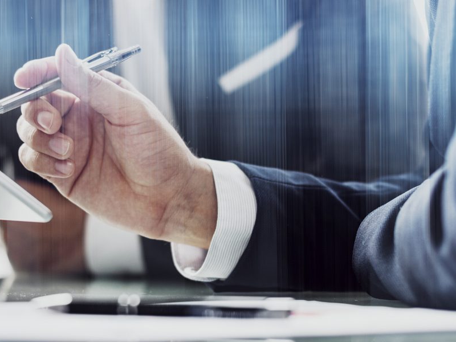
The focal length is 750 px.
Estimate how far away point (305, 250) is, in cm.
63.0
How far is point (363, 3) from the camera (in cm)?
81.6
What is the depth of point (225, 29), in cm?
85.1
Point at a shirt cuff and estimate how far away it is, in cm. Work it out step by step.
Position in the image: (224, 228)
Edge pixels: (202, 281), (243, 172)
Span in pixels = sqrt((243 - 202)**2 + (281 - 172)**2) = 116 px
Actual span ~ 9.8 cm
Distance = focal length * actual span / span in pixels = 750 * 9.8 / 116 = 63.4 cm
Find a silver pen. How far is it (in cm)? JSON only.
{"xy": [55, 85], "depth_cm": 56.3}
